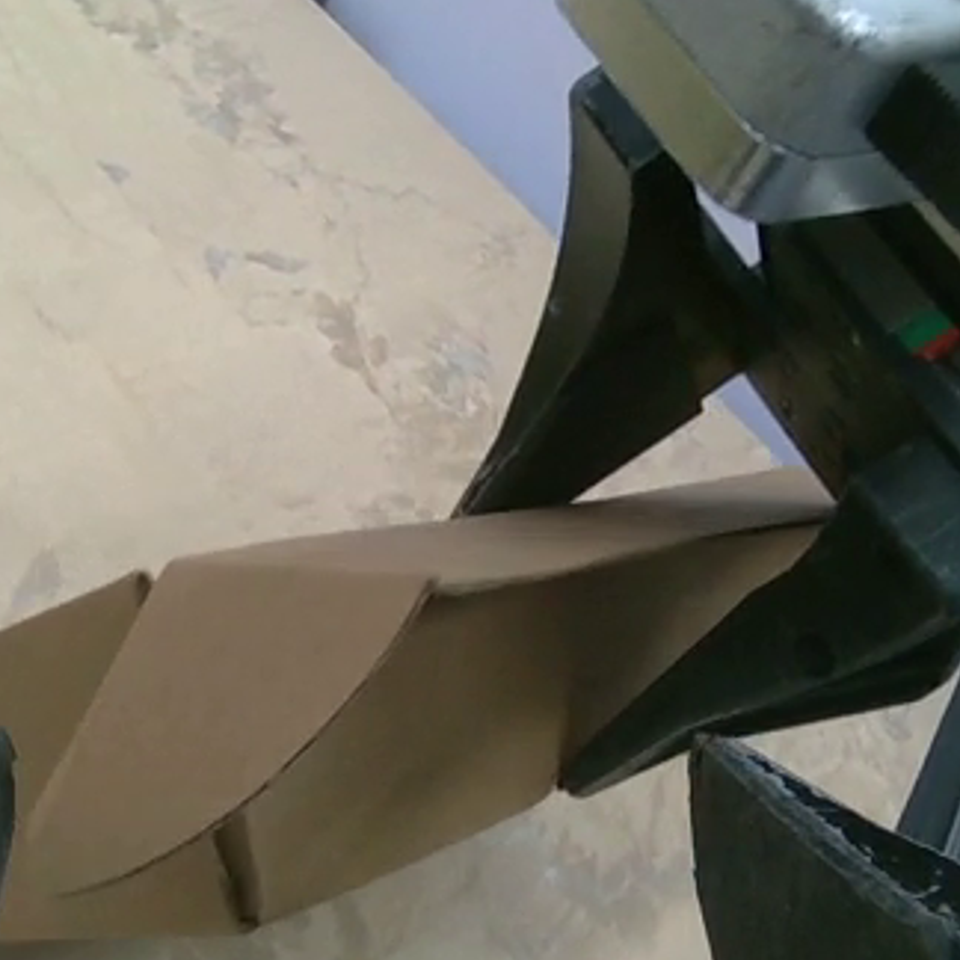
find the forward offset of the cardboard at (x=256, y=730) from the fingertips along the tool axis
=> approximately 1.0 cm
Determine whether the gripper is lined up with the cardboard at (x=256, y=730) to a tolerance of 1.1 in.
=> yes
